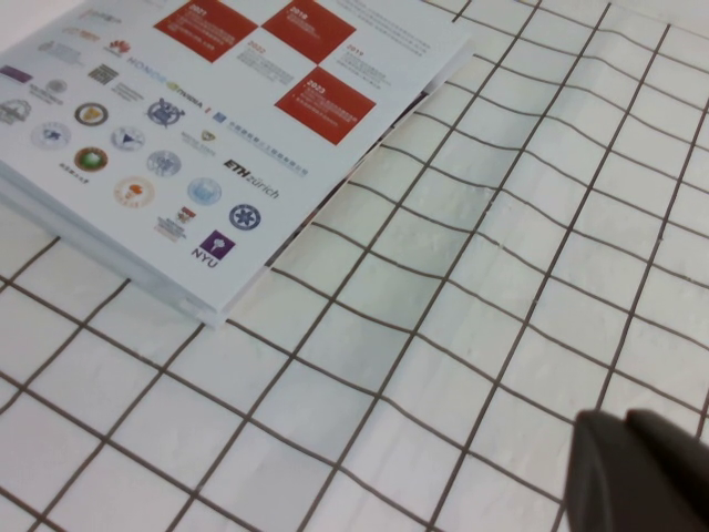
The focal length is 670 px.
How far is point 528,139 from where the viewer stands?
430 mm

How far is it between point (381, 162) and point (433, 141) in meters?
0.040

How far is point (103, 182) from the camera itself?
1.152 ft

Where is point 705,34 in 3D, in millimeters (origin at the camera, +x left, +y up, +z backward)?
(-265, 185, -508)

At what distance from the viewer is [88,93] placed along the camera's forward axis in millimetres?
379

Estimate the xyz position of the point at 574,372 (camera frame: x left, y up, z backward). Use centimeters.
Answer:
(-11.2, -4.7, -34.1)

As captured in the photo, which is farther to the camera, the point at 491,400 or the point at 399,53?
the point at 399,53

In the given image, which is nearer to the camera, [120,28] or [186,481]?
[186,481]

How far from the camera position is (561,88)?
0.461 metres

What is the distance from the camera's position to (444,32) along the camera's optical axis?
1.540 ft

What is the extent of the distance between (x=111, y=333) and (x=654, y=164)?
33.9cm

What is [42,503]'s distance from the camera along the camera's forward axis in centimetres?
28.2

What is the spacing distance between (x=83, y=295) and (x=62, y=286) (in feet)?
0.039

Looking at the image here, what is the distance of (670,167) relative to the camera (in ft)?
1.409

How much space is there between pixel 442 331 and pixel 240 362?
4.07 inches

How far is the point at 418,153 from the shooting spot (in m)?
0.416

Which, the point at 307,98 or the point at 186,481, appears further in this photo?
the point at 307,98

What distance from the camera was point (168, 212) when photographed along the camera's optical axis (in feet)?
1.146

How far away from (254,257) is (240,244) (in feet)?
0.033

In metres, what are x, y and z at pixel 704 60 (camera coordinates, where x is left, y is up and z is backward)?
(-0.256, 0.160, -0.492)

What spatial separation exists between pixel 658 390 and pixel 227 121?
0.895 ft
